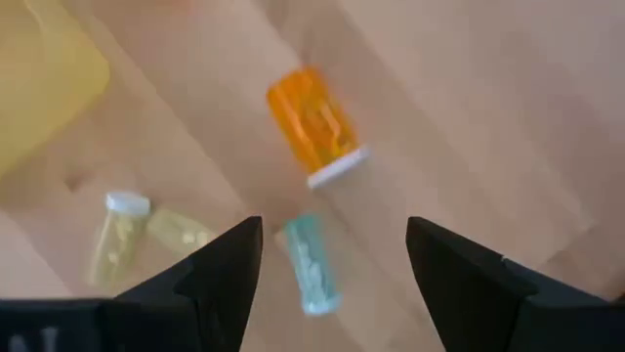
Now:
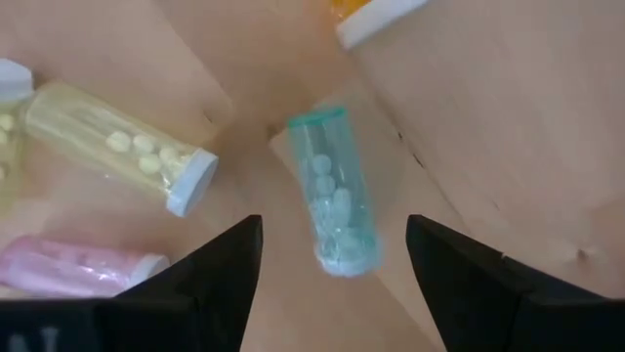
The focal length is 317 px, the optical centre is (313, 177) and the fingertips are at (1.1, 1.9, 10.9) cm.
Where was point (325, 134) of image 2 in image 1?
[304, 230]
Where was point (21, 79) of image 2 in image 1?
[145, 206]
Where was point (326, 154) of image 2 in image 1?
[306, 243]
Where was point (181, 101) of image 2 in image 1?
[222, 213]
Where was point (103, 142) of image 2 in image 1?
[181, 237]
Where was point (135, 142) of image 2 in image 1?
[197, 237]
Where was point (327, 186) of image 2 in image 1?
[306, 262]
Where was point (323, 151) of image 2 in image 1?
[304, 240]
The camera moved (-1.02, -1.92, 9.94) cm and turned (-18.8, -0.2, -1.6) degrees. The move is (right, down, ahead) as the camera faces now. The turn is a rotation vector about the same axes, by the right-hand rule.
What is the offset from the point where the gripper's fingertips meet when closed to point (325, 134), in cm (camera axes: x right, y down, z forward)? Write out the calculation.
Same point in image 1: (304, 230)
Lens distortion: small
With the camera's turn undone = (304, 230) rotated by (18.8, 0.2, 1.6) degrees = (305, 125)
Disparity in x = 305 − 325 = -20 px
Pixels from centre = 305 − 313 = -8 px
Depth = (focal length × move right − pixels from centre × move ahead) ÷ disparity = (317 × (-1.02) − (-8) × 9.94) ÷ (-20) = (-323.34 − (-79.52)) ÷ (-20) = -243.82 ÷ (-20) = 12.2 cm
Right of the camera = (x − centre x) × depth ÷ focal length = (325 − 313) × 12.2 ÷ 317 = 0.5 cm
Down from the camera = (y − centre y) × depth ÷ focal length = (134 − 177) × 12.2 ÷ 317 = -1.7 cm
Offset = (right, down, depth) − fingertips = (0.5, -1.7, 12.2) − (1.1, 1.9, 10.9) = (-0.6, -3.6, 1.3) cm
Is that point where the fingertips would close? no
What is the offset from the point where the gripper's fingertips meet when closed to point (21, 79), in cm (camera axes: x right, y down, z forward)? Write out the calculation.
Same point in image 1: (145, 206)
Lens distortion: small
With the camera's turn undone = (145, 206) rotated by (18.8, 0.2, 1.6) degrees = (143, 96)
Disparity in x = 143 − 21 = 122 px
Pixels from centre = 143 − 313 = -170 px
Depth = (focal length × move right − pixels from centre × move ahead) ÷ disparity = (317 × (-1.02) − (-170) × 9.94) ÷ 122 = (-323.34 − (-1689.8)) ÷ 122 = 1366.46 ÷ 122 = 11.2 cm
Right of the camera = (x − centre x) × depth ÷ focal length = (21 − 313) × 11.2 ÷ 317 = -10.3 cm
Down from the camera = (y − centre y) × depth ÷ focal length = (79 − 177) × 11.2 ÷ 317 = -3.5 cm
Offset = (right, down, depth) − fingertips = (-10.3, -3.5, 11.2) − (1.1, 1.9, 10.9) = (-11.4, -5.4, 0.3) cm
Is that point where the fingertips would close? no
